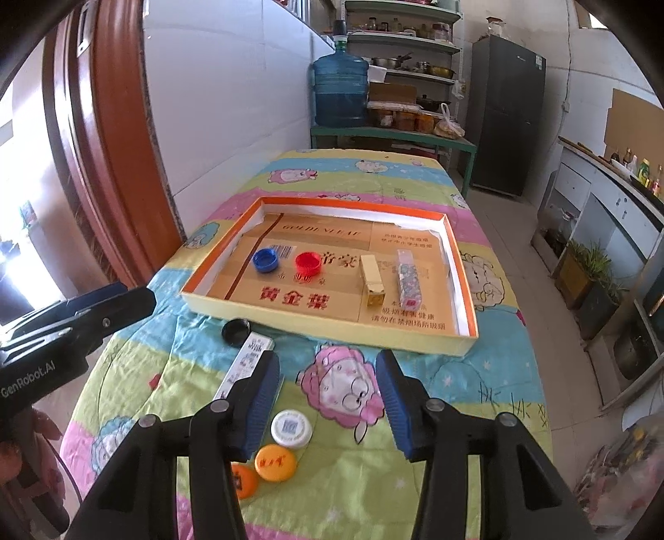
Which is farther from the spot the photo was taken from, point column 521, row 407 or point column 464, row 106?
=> Looks like point column 464, row 106.
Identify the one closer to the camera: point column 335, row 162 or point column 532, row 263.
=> Point column 335, row 162 sits closer.
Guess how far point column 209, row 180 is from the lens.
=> The depth is 41.0 centimeters.
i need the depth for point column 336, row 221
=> 37.8 centimeters or so.
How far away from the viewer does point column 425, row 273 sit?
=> Looks like 29.3 centimeters.
